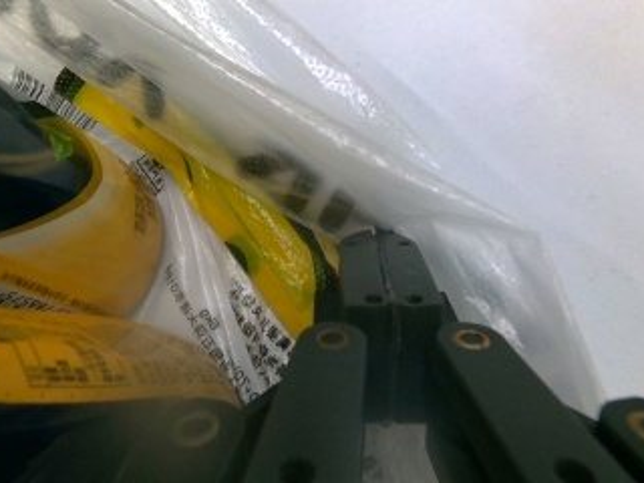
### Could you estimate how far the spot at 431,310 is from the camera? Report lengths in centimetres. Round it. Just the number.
8

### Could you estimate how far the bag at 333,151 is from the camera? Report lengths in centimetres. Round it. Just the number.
11

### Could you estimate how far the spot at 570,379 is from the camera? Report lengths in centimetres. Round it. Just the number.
8

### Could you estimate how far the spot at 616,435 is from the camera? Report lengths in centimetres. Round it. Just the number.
5

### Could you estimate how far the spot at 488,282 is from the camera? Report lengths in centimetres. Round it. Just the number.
9

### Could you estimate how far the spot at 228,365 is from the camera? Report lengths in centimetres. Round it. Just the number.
10

